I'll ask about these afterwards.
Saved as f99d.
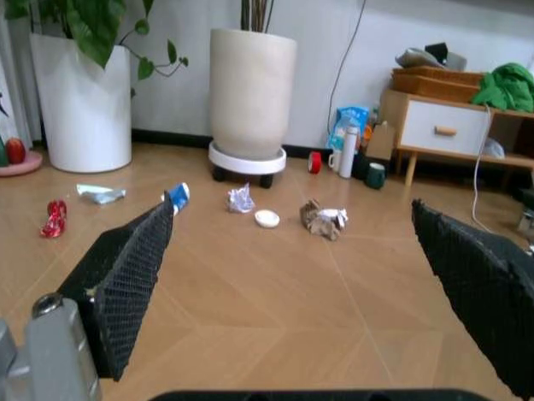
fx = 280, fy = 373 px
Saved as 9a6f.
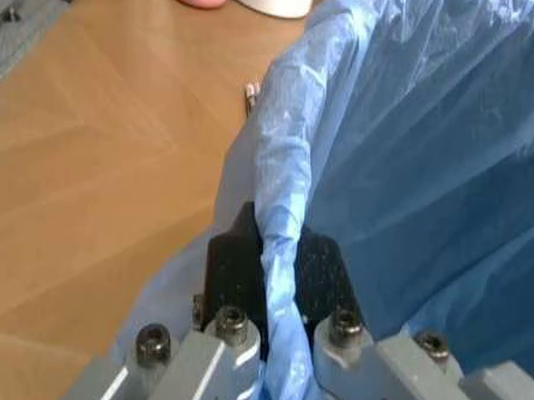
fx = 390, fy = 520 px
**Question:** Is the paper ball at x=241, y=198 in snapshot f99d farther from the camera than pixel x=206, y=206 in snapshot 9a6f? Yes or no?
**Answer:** Yes.

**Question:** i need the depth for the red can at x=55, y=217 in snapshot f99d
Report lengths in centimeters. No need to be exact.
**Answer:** About 82 centimeters.

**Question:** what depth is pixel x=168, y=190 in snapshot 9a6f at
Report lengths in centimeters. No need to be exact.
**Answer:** About 71 centimeters.

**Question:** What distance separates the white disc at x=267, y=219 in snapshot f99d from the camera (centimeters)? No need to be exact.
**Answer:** About 104 centimeters.

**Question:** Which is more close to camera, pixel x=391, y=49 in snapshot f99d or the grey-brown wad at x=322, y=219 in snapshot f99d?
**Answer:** The grey-brown wad at x=322, y=219 in snapshot f99d.

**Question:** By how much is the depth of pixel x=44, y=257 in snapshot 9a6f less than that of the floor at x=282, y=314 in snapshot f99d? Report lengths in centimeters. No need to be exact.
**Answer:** 12 centimeters.

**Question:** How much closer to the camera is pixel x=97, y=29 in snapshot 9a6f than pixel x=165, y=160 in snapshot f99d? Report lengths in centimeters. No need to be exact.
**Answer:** 46 centimeters.

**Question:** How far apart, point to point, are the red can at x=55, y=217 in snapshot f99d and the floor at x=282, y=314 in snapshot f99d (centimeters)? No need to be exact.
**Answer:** About 73 centimeters.

